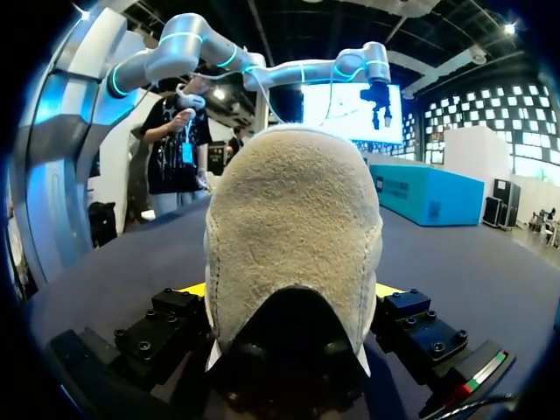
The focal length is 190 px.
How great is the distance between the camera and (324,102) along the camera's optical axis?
5.360ft

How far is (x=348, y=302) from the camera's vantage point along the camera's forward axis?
58 mm

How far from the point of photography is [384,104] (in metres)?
0.524

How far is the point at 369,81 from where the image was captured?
0.526 m

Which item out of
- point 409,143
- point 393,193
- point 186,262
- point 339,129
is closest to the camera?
point 186,262

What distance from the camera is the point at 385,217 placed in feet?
1.419

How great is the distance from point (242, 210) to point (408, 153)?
6626mm

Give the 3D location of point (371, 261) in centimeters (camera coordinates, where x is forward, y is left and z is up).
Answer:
(6.3, -2.9, -1.7)

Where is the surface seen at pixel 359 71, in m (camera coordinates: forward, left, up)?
(0.544, -0.272, 0.586)

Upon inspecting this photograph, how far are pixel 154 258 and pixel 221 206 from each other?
21.6cm

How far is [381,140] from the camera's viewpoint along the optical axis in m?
1.471

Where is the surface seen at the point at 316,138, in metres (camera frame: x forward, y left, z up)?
(0.061, -0.008, 0.027)

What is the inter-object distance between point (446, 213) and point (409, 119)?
21.242ft

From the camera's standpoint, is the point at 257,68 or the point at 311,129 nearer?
the point at 311,129

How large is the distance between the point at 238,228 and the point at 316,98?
6.670ft

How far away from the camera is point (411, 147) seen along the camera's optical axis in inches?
193.67

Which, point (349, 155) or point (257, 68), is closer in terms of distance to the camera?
point (349, 155)

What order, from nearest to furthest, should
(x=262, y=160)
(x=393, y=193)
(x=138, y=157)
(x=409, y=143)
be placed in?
(x=262, y=160) → (x=393, y=193) → (x=138, y=157) → (x=409, y=143)

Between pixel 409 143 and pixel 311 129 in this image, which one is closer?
pixel 311 129

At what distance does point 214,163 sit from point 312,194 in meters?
5.133

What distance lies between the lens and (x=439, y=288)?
146mm

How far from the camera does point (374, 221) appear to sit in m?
0.065

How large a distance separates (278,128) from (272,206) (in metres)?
0.029
